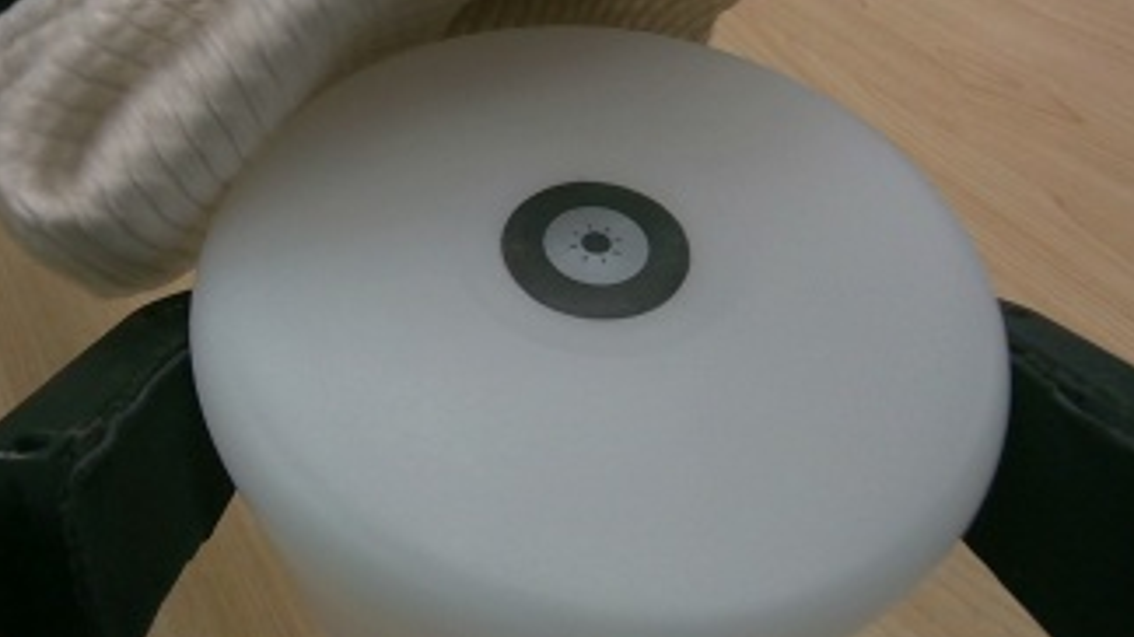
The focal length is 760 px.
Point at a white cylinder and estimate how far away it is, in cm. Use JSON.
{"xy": [614, 470], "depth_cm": 5.8}
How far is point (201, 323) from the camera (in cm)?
6.8
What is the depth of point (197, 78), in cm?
8.8
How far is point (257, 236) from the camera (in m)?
0.071
